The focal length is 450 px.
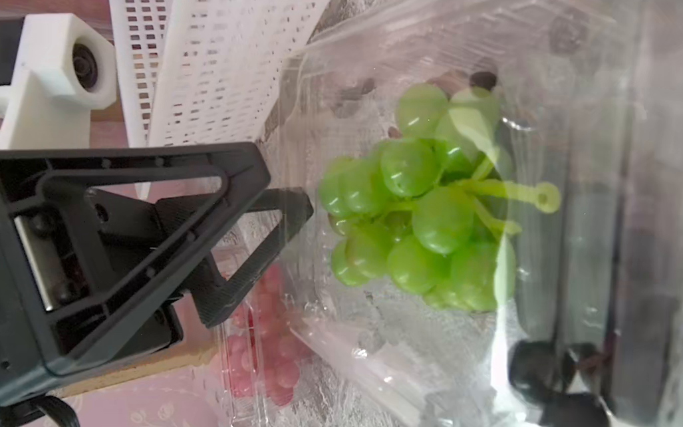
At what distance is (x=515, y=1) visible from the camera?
0.579ft

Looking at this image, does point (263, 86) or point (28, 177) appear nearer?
point (28, 177)

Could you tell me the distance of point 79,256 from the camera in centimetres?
14.7

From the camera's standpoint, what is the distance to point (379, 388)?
289 mm

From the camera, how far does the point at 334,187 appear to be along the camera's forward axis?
0.660 feet

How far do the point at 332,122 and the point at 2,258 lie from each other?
0.683ft

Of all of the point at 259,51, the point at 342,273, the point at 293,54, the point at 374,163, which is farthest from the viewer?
the point at 293,54

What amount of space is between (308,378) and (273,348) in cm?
5.7

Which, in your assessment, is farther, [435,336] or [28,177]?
[435,336]

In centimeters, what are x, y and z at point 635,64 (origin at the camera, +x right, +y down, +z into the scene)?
(9.5, -4.5, 13.7)

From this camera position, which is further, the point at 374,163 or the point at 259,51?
the point at 259,51

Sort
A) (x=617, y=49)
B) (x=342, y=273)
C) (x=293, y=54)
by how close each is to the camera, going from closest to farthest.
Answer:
(x=617, y=49) < (x=342, y=273) < (x=293, y=54)

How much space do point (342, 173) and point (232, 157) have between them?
57 mm

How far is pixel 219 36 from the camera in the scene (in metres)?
0.260

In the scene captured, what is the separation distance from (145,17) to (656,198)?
0.486 metres

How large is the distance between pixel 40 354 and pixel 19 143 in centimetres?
9.1

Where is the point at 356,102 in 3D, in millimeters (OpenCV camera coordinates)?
(11, -65, 285)

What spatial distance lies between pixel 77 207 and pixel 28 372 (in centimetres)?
4.8

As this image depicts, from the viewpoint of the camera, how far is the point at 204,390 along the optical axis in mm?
776

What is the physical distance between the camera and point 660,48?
0.430ft

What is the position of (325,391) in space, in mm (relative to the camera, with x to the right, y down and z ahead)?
(-11, 134, 362)

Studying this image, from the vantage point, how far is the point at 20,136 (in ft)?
0.622

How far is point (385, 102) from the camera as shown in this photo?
0.846ft
